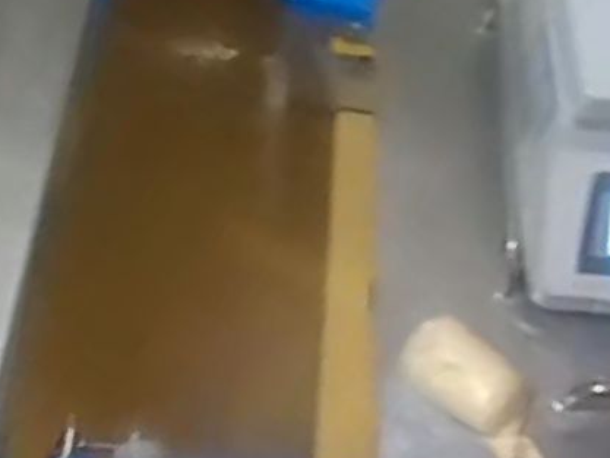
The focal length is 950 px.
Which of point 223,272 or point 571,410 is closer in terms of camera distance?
point 571,410

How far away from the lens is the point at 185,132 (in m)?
1.698

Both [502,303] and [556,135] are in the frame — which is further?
[502,303]

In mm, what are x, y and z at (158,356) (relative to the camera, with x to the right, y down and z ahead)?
(-266, 230, 1727)

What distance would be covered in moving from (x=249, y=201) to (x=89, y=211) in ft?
0.959

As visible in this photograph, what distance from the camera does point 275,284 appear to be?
1.763 m

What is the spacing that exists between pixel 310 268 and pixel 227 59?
0.576m

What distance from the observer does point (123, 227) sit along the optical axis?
5.589 feet

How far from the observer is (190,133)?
5.598ft

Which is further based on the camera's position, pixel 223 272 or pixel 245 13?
pixel 245 13

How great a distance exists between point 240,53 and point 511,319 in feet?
5.237

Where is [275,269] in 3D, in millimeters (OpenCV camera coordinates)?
(-55, 75, 1760)

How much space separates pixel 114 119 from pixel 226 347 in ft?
1.511

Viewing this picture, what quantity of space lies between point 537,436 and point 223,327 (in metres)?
1.256

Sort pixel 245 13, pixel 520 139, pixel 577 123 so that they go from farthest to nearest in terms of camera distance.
pixel 245 13 → pixel 520 139 → pixel 577 123

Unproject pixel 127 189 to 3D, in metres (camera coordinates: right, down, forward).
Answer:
(-0.315, -0.071, 1.686)

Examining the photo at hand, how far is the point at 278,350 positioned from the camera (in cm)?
175.8

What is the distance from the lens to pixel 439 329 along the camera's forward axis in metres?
0.533

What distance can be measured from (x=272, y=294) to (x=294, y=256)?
0.275ft

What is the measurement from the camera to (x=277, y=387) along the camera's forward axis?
1.756m

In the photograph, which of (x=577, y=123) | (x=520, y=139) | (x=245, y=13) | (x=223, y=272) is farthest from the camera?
(x=245, y=13)

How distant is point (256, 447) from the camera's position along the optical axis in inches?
68.40

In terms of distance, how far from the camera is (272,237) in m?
1.757
